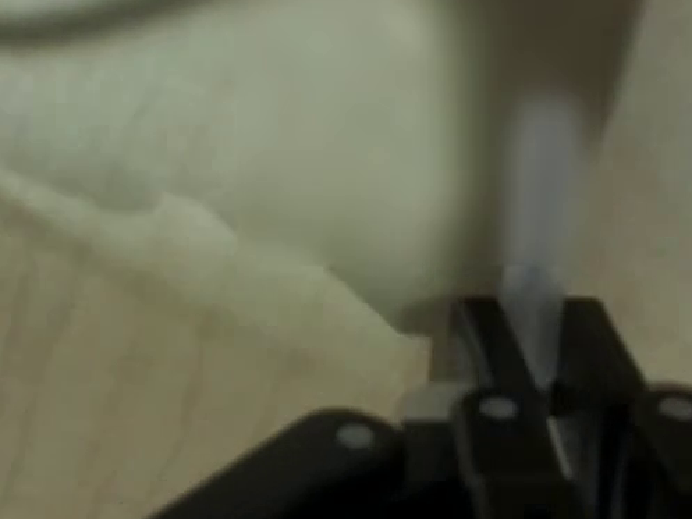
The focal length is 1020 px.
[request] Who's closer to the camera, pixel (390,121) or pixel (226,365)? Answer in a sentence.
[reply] Looking at pixel (390,121) and pixel (226,365), what sits nearer the lens is pixel (390,121).
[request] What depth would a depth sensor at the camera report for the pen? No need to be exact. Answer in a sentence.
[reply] From the viewpoint of this photo, the pen is 174 mm away.
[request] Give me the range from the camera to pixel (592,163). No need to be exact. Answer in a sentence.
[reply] The image puts pixel (592,163) at a depth of 168 mm.
